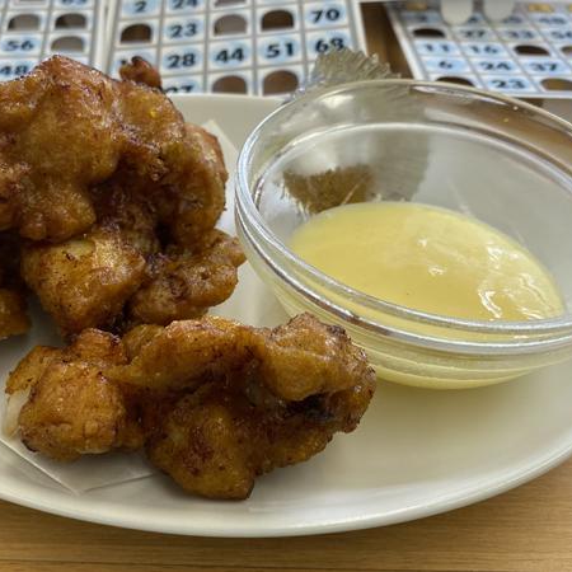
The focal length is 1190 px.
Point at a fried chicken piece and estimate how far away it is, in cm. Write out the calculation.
Pixel: (195, 398)
Edges: (12, 401), (373, 390)
Size in the image = √((373 − 12)² + (401 − 390)²) = 361 px
True size ≈ 7.2 cm
Distance from the camera = focal length × true size / size in the image = 1190 × 7.2 / 361 = 23.7 cm
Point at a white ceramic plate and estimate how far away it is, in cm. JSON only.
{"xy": [284, 502], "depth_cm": 23.7}
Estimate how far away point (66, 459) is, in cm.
23.8
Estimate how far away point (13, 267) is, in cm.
27.5
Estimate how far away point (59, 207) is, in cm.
26.3
